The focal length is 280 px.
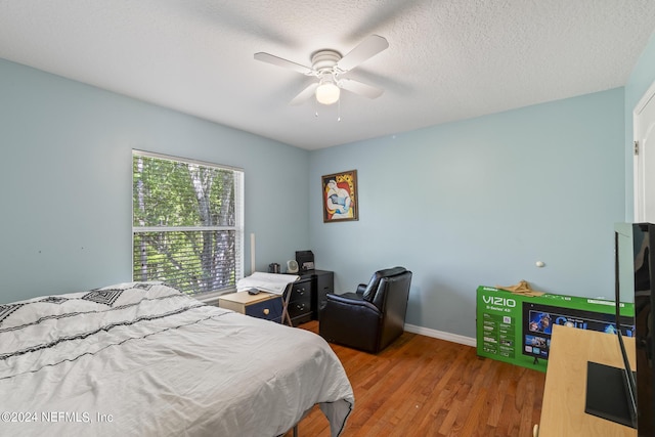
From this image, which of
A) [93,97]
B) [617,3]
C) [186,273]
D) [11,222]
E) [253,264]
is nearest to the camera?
[617,3]

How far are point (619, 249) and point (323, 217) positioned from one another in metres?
3.52

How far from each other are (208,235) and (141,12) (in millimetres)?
2221

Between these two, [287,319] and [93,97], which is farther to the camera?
[287,319]

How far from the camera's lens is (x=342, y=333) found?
10.2ft

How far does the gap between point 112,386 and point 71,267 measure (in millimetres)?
1613

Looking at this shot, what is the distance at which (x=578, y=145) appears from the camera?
2637 millimetres

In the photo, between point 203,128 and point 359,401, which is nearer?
point 359,401

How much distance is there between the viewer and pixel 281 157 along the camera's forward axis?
13.8 feet

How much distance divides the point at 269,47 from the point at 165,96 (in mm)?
1314

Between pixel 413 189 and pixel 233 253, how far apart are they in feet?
7.89

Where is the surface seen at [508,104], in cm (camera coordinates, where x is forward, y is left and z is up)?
(284, -181, 114)

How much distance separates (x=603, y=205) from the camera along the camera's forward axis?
2.53m

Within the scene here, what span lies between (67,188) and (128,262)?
2.52 ft

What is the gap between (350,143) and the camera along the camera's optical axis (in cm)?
417

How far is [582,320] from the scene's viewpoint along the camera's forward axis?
2.40 m

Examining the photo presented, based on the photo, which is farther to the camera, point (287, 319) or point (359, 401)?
point (287, 319)

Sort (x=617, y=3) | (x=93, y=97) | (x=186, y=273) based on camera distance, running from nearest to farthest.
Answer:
(x=617, y=3) < (x=93, y=97) < (x=186, y=273)

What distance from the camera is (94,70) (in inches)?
84.9

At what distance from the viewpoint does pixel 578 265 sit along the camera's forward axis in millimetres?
2643

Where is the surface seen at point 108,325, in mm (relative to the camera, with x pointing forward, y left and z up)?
(1876, 1442, -709)

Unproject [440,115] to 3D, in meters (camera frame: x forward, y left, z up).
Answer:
(3.11, -1.24, 1.13)

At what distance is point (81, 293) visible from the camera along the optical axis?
2170mm
